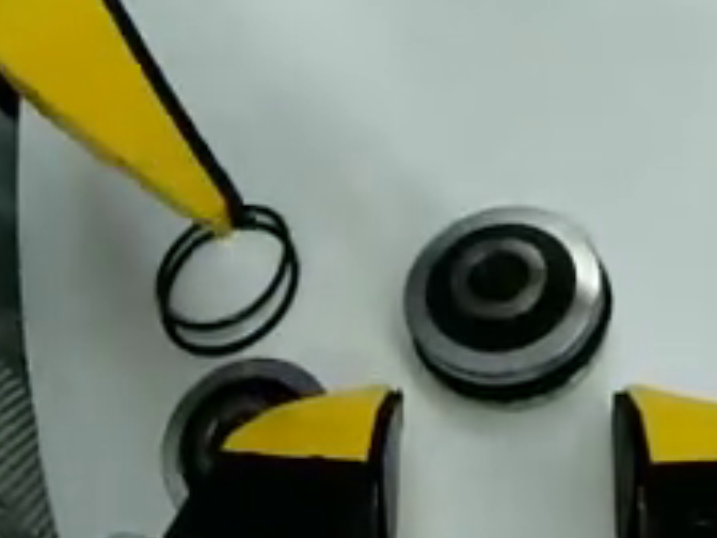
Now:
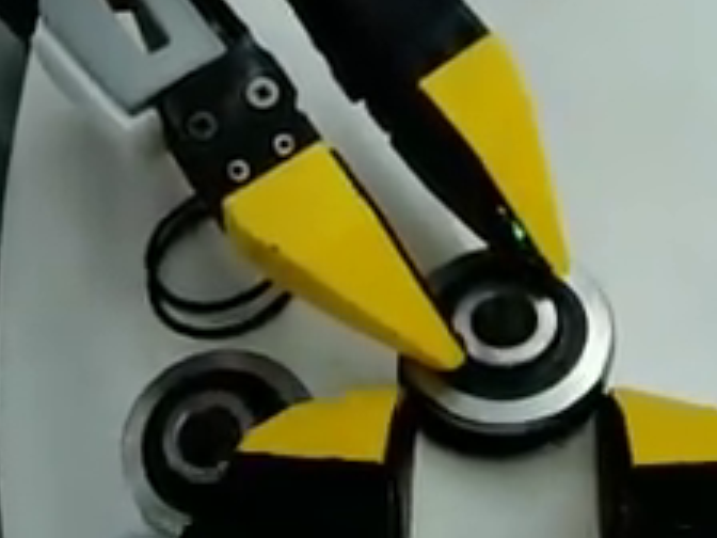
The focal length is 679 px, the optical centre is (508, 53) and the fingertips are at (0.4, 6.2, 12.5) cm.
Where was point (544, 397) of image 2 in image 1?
[542, 343]
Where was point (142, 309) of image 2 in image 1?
[160, 341]
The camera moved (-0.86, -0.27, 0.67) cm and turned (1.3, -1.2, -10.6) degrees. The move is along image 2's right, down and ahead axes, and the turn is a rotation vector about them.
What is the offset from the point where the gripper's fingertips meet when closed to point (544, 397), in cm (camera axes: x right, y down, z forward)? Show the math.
Same point in image 1: (542, 343)
Lens distortion: too large to triangulate
Depth by eye ≈ 10.8 cm
Right of the camera ≈ 0.6 cm
Down from the camera ≈ 6.0 cm
Offset = (right, down, depth) - fingertips = (0.6, 6.0, 10.8) - (0.4, 6.2, 12.5) = (0.2, -0.2, -1.7) cm
Would the fingertips close on that exact spot? yes
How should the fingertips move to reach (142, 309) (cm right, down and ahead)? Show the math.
Same point in image 1: (160, 341)
Lens distortion: too large to triangulate
Depth by eye ≈ 14.0 cm
Right of the camera ≈ -8.9 cm
Down from the camera ≈ 6.2 cm
Offset = (right, down, depth) - fingertips = (-8.9, 6.2, 14.0) - (0.4, 6.2, 12.5) = (-9.3, 0.0, 1.5) cm
Would the fingertips close on that exact spot? no
